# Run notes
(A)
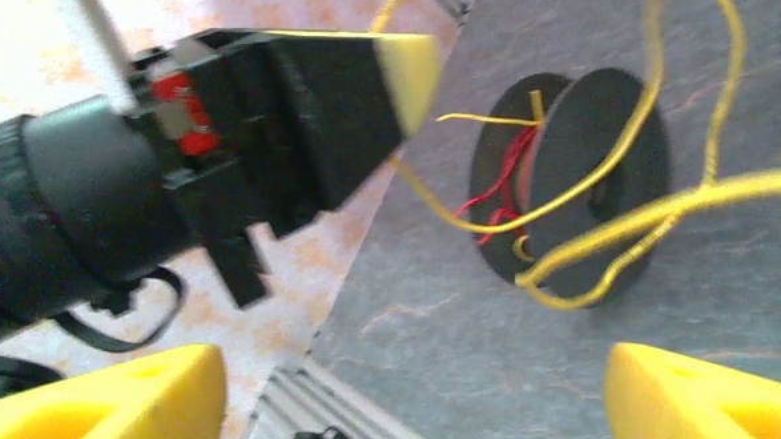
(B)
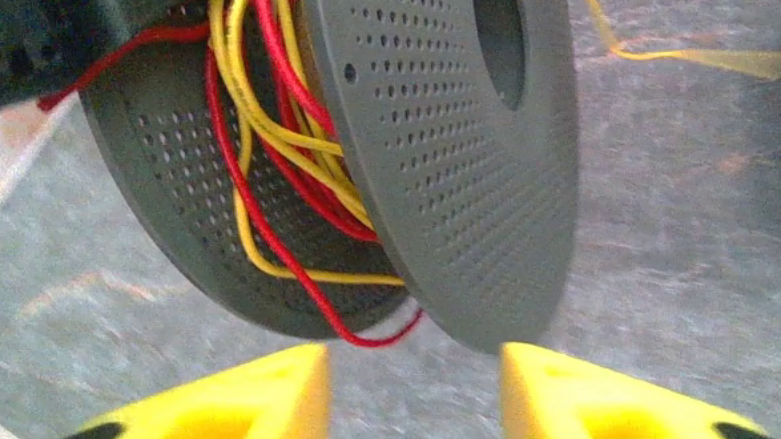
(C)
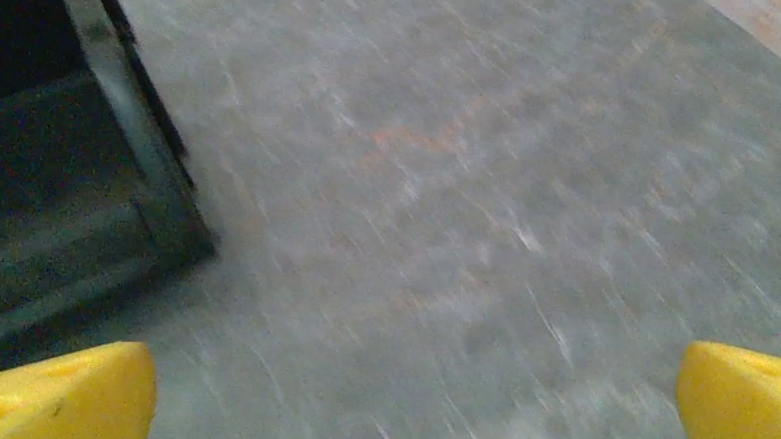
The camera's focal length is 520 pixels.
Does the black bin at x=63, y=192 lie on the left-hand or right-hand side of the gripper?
Left
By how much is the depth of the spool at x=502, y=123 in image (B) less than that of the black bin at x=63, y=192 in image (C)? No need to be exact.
3 inches
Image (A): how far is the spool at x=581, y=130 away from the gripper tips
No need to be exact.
13 inches
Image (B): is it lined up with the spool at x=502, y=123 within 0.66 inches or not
No
